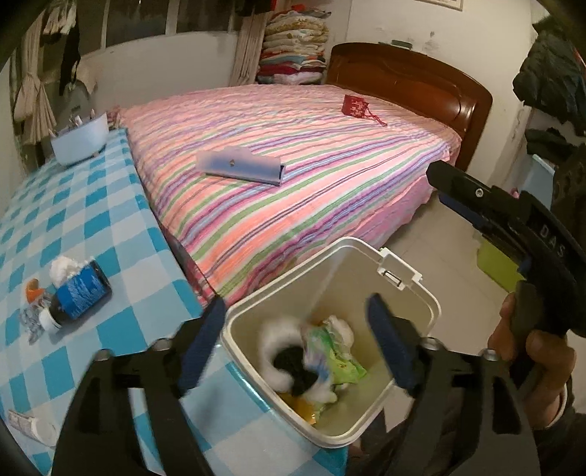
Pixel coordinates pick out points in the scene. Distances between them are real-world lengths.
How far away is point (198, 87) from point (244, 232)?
2.739 metres

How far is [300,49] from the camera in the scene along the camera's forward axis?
1823mm

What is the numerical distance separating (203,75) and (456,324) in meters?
3.129

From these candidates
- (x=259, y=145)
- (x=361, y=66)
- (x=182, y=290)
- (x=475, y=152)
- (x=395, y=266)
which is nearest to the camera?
(x=182, y=290)

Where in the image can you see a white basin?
(78,140)

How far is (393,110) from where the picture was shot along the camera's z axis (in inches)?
52.24

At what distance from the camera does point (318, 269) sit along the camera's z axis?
27.7 centimetres

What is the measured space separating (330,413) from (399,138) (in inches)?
35.20

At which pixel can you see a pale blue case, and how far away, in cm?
(242, 166), 34.8 cm

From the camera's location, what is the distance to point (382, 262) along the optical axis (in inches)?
11.05

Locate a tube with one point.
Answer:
[30, 426]

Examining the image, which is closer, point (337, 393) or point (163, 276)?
point (163, 276)

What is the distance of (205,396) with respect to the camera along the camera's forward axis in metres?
0.149

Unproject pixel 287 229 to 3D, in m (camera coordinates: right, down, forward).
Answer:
(-0.007, -0.012, 0.331)

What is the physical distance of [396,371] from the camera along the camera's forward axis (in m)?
0.073

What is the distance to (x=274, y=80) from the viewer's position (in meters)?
2.121

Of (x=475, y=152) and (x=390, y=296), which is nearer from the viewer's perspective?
(x=390, y=296)

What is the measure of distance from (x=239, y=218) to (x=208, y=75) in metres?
2.764

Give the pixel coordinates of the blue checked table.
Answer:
(71, 205)

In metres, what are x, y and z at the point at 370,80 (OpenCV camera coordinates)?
(0.734, -1.507, 1.711)

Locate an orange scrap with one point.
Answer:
(33, 288)

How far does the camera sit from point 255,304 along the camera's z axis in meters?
0.220

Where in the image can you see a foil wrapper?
[28, 320]
